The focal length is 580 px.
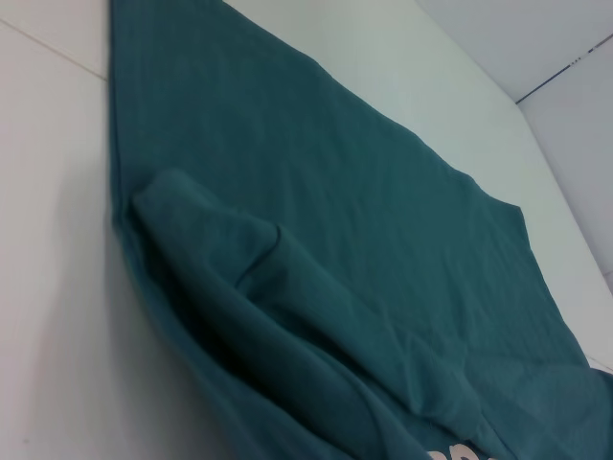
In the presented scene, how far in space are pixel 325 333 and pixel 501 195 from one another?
0.455 meters

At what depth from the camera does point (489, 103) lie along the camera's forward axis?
0.891 meters

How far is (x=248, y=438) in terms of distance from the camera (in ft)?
0.746

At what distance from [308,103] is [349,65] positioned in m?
0.130

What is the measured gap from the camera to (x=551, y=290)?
63.2 centimetres

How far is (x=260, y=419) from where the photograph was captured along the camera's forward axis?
234 mm

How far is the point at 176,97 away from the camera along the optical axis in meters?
0.318

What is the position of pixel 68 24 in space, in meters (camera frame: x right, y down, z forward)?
(-0.113, -0.102, 0.289)

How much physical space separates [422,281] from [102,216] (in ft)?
0.812

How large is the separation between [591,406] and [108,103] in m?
0.465

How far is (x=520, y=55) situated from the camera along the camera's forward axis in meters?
0.964

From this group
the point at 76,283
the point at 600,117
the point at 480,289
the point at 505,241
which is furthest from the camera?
the point at 600,117

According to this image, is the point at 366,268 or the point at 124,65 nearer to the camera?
the point at 124,65

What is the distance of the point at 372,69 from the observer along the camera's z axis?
0.587 meters

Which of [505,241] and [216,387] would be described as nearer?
[216,387]

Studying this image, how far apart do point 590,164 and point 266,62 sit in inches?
26.78

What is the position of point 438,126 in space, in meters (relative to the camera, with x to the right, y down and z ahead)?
(0.153, -0.119, 0.647)

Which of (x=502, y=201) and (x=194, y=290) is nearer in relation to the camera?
(x=194, y=290)

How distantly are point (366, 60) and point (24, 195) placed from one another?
1.418ft

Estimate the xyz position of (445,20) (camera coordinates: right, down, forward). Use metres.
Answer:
(0.225, -0.329, 0.908)

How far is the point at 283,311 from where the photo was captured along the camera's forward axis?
28.4 cm

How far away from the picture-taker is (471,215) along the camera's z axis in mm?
561

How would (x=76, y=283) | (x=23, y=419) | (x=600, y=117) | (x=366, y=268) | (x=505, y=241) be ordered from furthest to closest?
(x=600, y=117) > (x=505, y=241) > (x=366, y=268) > (x=76, y=283) > (x=23, y=419)
